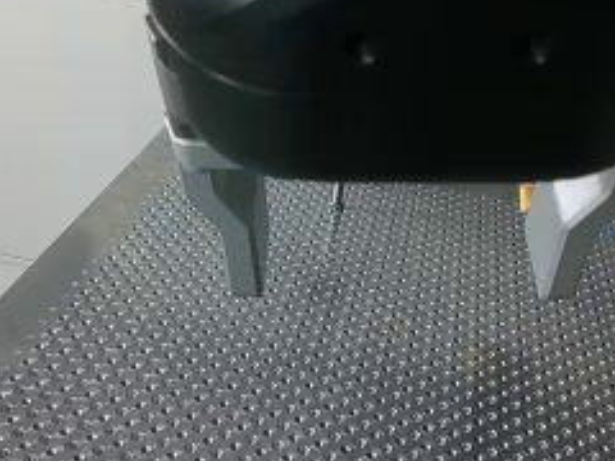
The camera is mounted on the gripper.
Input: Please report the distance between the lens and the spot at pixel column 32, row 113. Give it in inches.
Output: 65.1 inches
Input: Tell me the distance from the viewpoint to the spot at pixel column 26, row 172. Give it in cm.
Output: 173.3 centimeters
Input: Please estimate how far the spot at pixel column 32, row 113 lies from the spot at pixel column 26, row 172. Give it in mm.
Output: 146 millimeters
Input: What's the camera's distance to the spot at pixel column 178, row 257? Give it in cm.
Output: 77.6 centimeters
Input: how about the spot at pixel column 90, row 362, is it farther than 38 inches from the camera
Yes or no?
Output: no
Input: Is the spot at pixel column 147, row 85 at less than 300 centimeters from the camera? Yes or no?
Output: yes
